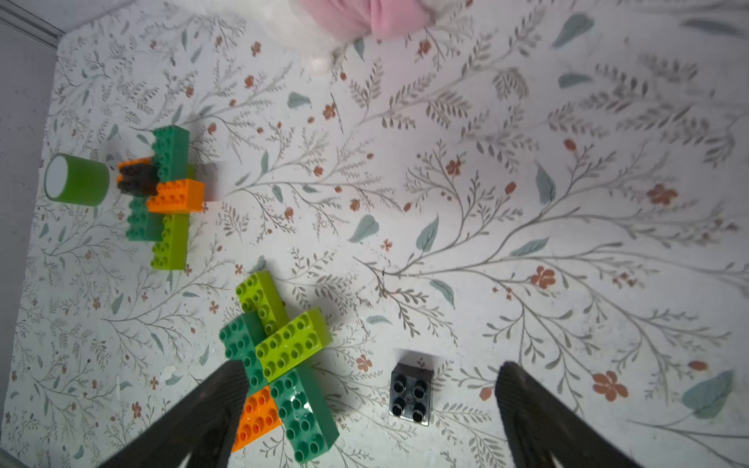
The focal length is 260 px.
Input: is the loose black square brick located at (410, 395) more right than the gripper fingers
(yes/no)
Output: Yes
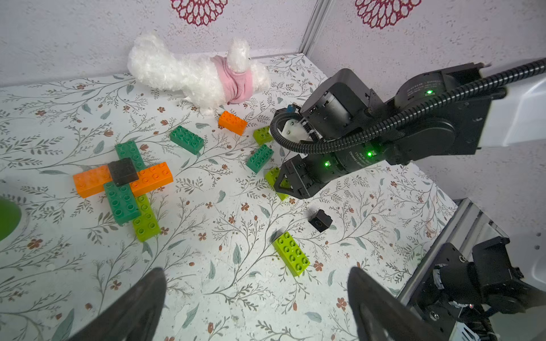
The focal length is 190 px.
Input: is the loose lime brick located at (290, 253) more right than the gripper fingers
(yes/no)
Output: Yes
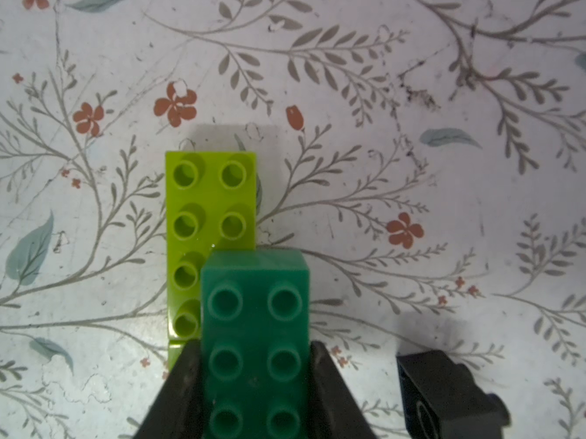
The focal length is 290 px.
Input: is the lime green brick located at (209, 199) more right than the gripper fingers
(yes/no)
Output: No
